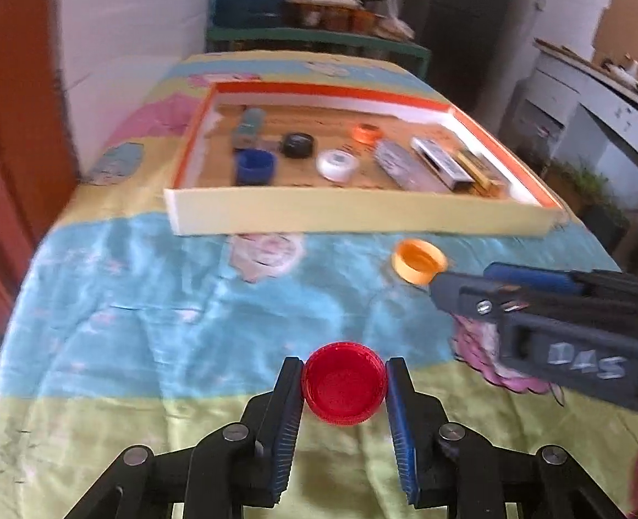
Operator: What distance separates the spot at (292, 221) from the spot at (354, 488)?
A) 14.9 centimeters
B) 29.8 centimeters
Robot: A
Operator: Do you think the spot at (329, 30) or the spot at (354, 488) is closer to the camera?
A) the spot at (329, 30)
B) the spot at (354, 488)
Robot: B
Operator: Find the depth of the spot at (482, 195).
A) 49.2 centimeters
B) 16.2 centimeters
C) 28.2 centimeters
Robot: C
